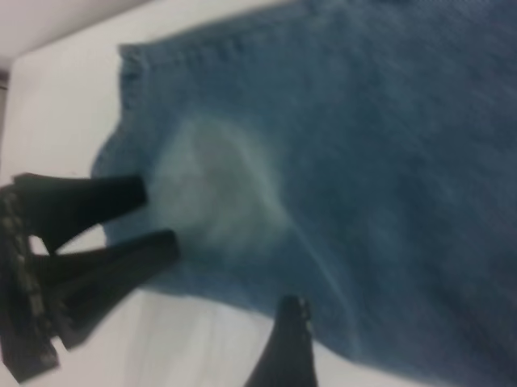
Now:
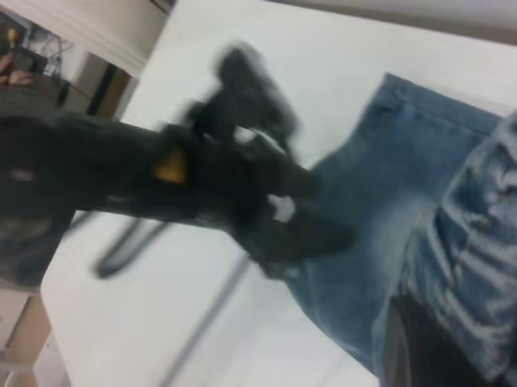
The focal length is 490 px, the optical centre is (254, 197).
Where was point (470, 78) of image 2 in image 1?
[184, 18]
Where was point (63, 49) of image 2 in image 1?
out of view
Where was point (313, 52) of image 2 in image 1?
[92, 58]
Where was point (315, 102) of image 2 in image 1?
[103, 100]
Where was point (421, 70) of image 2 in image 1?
[156, 31]
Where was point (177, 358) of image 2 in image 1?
out of view
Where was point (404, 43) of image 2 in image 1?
[141, 15]
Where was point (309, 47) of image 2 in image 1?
[89, 56]
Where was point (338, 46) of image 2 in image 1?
[105, 43]
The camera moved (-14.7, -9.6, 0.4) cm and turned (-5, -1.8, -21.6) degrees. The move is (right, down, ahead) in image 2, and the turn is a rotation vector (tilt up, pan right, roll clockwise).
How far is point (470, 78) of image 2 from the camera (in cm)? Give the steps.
Match in image 1: (184, 18)
Lens distortion: small
With the camera's turn undone = (184, 18) rotated by (5, 1.8, 21.6) degrees = (278, -42)
Parallax in x = 278 − 470 = -192 px
Pixels from centre = 278 − 254 = 24 px
Depth = (focal length × move right − pixels from centre × move ahead) / parallax = (490 × (-14.7) − 24 × 0.4) / (-192) = (-7203 − 9.6) / (-192) = -7212.6 / (-192) = 37.6 cm
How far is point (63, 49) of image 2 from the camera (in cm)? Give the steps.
Match in image 1: out of view, so can't triangulate
Depth by eye ≈ 202.5 cm
